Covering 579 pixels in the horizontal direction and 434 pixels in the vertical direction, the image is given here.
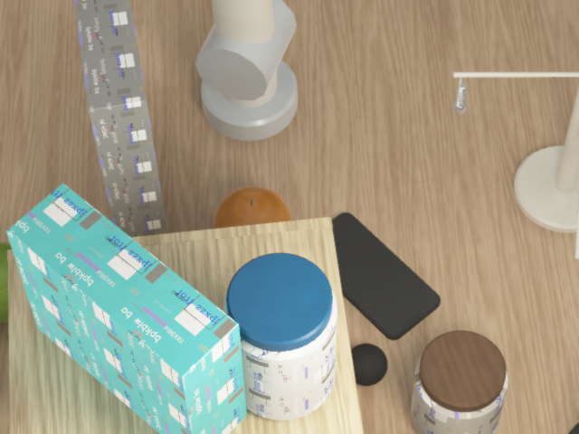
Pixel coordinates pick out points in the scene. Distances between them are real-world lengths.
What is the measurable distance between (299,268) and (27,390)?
26.9cm

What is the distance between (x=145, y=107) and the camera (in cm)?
132.4

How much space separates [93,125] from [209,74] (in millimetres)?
281

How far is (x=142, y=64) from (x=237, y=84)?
18.1 cm

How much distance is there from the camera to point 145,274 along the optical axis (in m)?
1.12

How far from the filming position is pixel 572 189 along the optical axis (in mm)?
1593

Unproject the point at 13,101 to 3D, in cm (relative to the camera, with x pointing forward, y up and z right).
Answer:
(169.3, 13.2, -31.6)

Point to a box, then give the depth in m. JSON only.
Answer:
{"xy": [129, 318], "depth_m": 1.103}

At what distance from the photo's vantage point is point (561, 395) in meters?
1.48

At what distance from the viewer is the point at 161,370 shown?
1.10 meters

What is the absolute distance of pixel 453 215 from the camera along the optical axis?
1.60m

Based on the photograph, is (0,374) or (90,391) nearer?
(90,391)

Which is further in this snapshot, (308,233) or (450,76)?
(450,76)

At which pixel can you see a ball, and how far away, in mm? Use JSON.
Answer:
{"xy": [368, 363], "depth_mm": 1459}

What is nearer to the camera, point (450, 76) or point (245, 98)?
point (245, 98)

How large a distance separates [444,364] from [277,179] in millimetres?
342

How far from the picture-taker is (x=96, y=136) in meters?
1.35

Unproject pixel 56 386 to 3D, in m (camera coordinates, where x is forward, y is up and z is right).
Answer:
(1.250, -0.143, -0.197)

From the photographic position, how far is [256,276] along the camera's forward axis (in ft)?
3.78
